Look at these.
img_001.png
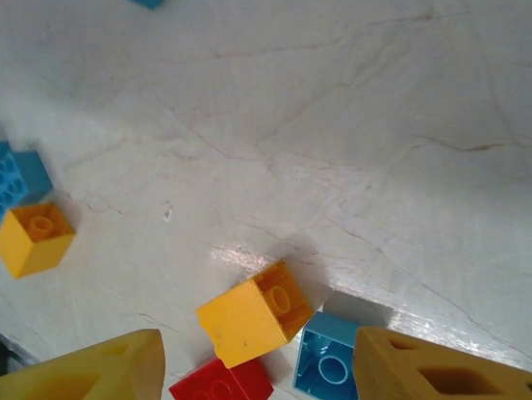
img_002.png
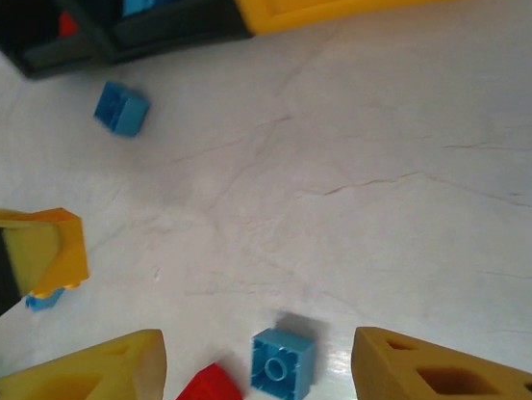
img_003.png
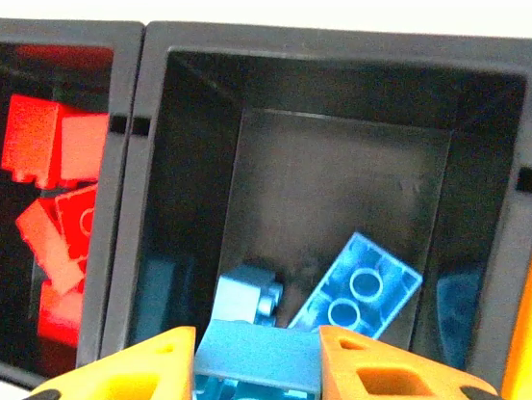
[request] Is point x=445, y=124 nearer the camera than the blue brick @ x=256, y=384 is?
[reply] no
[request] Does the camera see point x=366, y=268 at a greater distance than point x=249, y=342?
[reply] yes
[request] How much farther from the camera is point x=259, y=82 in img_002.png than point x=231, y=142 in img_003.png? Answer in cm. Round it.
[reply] 6 cm
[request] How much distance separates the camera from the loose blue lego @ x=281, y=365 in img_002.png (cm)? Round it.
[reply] roughly 22 cm
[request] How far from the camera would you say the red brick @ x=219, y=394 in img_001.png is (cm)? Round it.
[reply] roughly 19 cm
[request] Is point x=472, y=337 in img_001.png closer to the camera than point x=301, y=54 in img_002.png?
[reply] yes
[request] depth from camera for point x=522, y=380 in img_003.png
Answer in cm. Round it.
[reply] roughly 10 cm
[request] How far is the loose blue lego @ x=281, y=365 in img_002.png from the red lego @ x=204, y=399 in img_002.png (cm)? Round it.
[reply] roughly 6 cm
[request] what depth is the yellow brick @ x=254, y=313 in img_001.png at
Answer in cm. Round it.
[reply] roughly 16 cm
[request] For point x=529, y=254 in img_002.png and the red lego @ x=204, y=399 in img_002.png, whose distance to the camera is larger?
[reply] the red lego @ x=204, y=399 in img_002.png
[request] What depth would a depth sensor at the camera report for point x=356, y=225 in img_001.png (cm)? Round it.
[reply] roughly 17 cm
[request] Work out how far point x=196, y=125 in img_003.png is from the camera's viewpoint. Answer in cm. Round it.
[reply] roughly 15 cm
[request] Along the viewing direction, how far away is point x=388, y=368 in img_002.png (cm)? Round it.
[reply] roughly 7 cm
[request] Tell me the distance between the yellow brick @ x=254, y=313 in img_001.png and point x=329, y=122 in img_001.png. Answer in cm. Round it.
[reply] roughly 9 cm
